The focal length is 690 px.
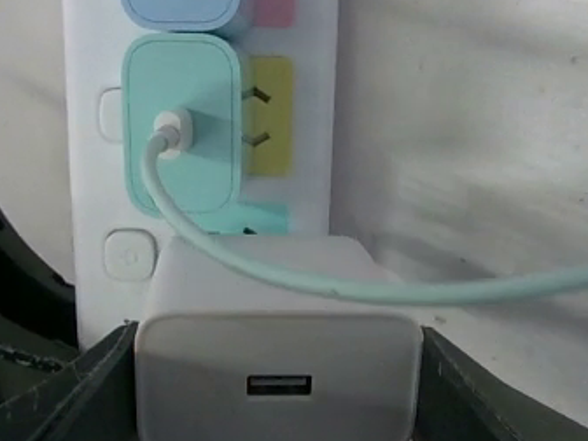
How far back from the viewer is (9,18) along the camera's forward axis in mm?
386

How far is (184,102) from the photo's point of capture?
0.166 metres

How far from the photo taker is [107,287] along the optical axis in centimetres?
20.1

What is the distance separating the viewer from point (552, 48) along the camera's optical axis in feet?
0.556

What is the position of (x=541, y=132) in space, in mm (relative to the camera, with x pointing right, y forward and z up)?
(62, 174, 22)

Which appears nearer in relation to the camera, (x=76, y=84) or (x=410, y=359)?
(x=410, y=359)

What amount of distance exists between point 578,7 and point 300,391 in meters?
0.111

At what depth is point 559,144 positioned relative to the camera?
0.560ft

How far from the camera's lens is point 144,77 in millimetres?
167

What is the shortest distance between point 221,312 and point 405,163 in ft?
0.328

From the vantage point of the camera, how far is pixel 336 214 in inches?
8.92

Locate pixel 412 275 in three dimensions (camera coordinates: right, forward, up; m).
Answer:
(0.035, 0.208, -0.017)

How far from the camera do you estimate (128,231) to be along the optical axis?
0.196m

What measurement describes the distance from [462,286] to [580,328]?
32 millimetres

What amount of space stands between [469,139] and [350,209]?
0.158 feet

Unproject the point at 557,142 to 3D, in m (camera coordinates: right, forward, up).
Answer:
(0.065, 0.171, 0.019)

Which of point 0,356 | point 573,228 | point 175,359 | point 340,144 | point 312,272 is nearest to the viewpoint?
point 175,359

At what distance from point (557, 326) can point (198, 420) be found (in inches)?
3.94

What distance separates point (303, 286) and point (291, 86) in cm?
7.1

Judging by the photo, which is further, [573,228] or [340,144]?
[340,144]

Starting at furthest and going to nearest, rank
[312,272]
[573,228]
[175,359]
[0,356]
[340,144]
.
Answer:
[340,144], [0,356], [573,228], [312,272], [175,359]

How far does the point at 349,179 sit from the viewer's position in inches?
8.70
